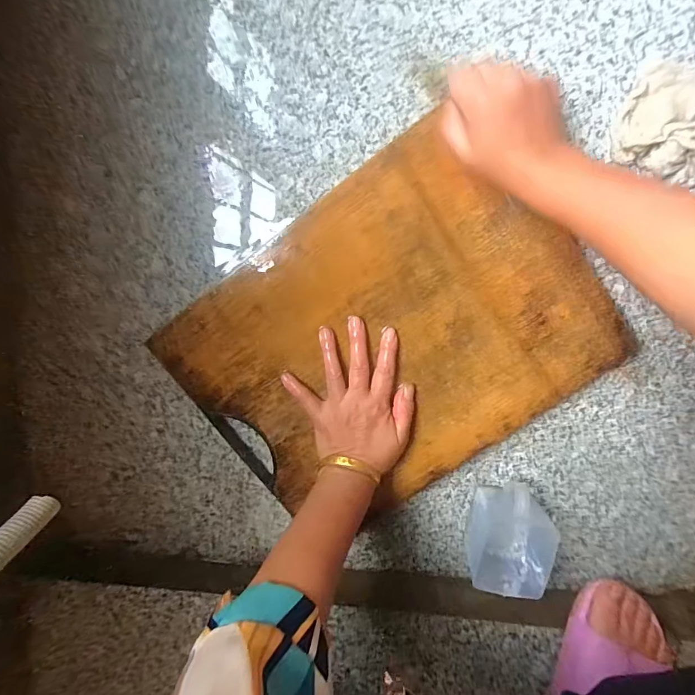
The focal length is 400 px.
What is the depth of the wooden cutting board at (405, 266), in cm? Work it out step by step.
Endpoints: (272, 489), (576, 241)
Actual size ≈ 39.7 cm
Size in pixels = sqrt((576 - 272)^2 + (489 - 241)^2) = 392 px
Depth = focal length * actual size / size in pixels = 400 * 39.7 / 392 = 40.5 cm
